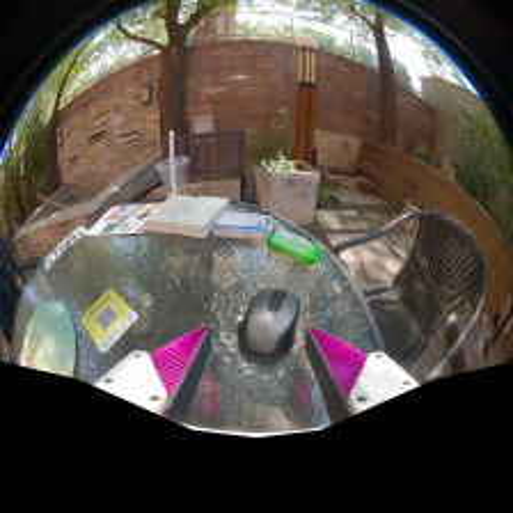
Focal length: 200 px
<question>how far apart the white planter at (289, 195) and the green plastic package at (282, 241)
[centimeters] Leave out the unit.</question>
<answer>136.5</answer>
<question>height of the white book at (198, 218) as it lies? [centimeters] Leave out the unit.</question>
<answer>2.8</answer>
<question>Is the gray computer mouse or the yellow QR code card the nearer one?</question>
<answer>gray computer mouse</answer>
